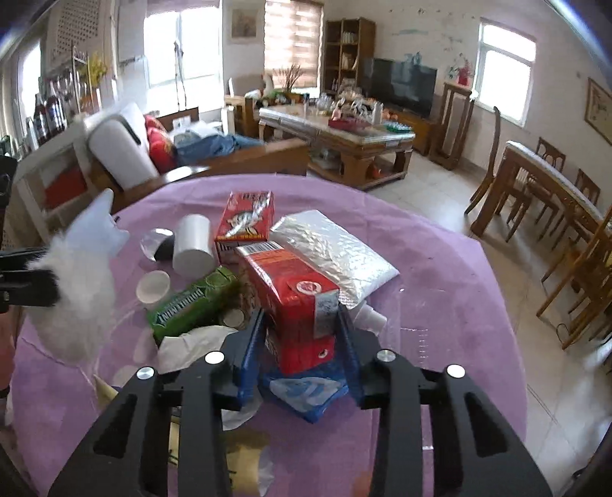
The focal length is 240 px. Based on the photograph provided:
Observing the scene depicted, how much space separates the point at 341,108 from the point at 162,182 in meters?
1.820

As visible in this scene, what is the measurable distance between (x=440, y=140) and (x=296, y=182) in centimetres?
313.9

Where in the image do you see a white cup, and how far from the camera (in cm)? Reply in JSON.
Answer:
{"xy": [192, 244], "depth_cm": 18.5}

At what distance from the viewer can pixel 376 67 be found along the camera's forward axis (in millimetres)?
2635

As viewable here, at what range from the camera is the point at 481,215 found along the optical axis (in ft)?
4.752

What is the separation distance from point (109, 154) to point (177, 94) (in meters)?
2.779

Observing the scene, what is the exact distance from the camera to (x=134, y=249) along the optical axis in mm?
230

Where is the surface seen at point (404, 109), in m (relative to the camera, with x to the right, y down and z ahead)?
(1.463, -2.075, 2.656)

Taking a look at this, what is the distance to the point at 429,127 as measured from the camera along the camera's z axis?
92.51 inches

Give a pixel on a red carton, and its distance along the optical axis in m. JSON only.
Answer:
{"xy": [298, 301], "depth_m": 0.103}

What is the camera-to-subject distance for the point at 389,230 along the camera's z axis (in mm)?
262

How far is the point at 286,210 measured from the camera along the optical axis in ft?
0.938

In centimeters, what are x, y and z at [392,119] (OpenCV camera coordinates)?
(85.2, -127.5, 181.6)

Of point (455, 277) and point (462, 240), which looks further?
point (462, 240)

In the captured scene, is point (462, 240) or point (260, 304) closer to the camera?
point (260, 304)

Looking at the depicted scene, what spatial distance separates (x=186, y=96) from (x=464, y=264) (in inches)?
143.02

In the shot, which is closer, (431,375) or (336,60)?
(431,375)

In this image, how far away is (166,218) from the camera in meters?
0.273

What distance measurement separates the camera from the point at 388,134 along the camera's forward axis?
1.588m
